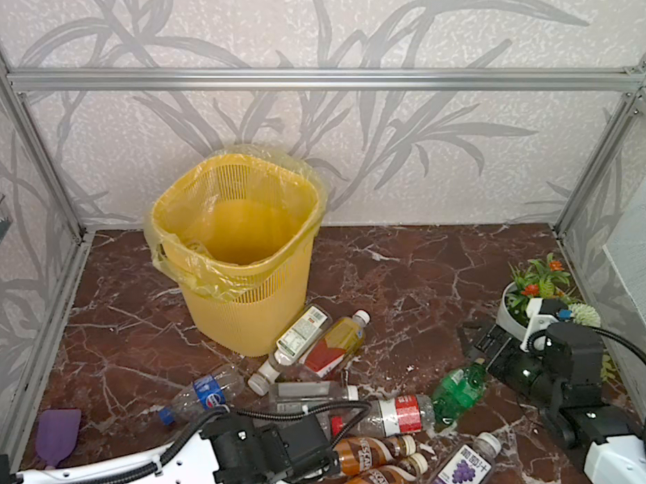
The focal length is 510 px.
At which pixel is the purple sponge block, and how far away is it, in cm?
(55, 428), 91.2 cm
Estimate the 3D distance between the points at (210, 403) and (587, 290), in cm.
87.6
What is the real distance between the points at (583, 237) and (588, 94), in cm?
34.6
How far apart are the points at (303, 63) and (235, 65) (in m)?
0.128
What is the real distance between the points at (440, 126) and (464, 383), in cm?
52.4
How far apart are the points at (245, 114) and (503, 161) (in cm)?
57.8
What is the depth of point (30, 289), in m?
1.079
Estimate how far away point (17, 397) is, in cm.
100.6
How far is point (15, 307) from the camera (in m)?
1.026
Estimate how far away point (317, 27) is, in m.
0.911
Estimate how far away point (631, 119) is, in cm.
100.6
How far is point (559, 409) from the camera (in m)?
0.638
